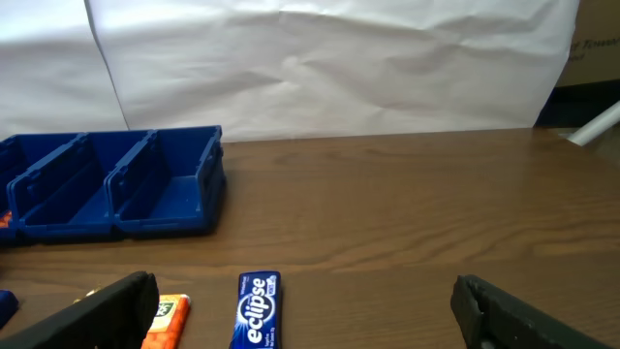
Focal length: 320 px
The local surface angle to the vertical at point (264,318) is 85 deg.
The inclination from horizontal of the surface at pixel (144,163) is 90 deg.
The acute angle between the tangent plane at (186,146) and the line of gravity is 2 deg.
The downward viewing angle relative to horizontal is 30 deg.
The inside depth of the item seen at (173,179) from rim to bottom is 7.9cm.
